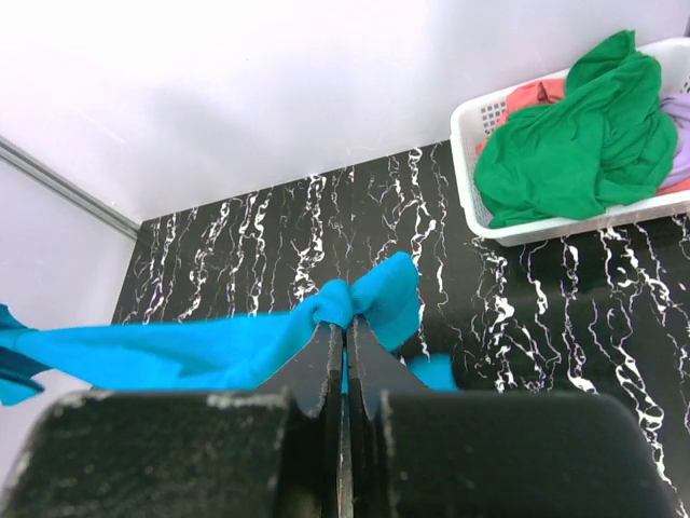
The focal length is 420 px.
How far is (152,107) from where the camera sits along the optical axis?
2.460ft

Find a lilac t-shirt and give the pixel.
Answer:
(679,118)

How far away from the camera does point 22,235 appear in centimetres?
85.2

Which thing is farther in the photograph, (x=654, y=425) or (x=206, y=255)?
(x=206, y=255)

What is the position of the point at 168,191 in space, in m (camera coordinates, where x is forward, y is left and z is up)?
(0.971, 0.417, 0.166)

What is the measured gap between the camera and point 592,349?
549 millimetres

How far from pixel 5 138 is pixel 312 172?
23.93 inches

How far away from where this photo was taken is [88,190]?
3.195 feet

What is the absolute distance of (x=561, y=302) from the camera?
59.1 cm

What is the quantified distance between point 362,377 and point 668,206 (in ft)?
1.89

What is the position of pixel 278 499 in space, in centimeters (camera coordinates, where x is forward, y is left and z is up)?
(3.7, 0.6, -2.1)

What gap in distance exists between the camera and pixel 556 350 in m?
0.57

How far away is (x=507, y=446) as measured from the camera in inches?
1.24

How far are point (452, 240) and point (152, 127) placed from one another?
0.59m

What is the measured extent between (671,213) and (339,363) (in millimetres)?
656

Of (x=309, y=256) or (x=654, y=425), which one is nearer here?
(x=654, y=425)

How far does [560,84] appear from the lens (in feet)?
2.05

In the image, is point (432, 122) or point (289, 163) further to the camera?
point (289, 163)
